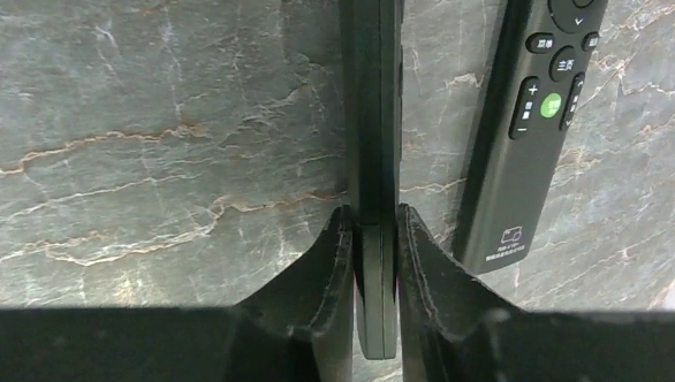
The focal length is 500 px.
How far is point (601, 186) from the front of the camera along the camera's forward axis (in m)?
0.237

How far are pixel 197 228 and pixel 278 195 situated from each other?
24 millimetres

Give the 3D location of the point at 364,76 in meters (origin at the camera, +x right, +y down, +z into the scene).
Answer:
(0.006, -0.024, 0.103)

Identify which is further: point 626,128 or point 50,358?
point 626,128

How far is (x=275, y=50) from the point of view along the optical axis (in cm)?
12.4

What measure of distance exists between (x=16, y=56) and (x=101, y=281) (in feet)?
0.198

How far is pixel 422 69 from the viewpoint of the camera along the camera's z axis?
0.148m

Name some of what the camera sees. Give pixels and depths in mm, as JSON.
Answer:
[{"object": "buttoned remote", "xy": [558, 55], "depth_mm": 152}, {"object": "edge-on remote control", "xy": [371, 33], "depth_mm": 98}]

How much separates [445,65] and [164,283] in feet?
0.342

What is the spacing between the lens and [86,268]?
0.132 metres

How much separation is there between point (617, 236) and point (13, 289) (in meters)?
0.281

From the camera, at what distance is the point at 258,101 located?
129 millimetres

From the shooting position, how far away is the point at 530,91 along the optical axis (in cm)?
15.6

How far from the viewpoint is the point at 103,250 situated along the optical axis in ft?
0.429

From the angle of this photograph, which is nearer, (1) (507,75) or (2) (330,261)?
(2) (330,261)

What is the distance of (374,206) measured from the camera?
121mm

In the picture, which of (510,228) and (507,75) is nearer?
(507,75)

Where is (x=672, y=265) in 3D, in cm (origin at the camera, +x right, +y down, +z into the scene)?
(24.5, 5.5, 34.6)
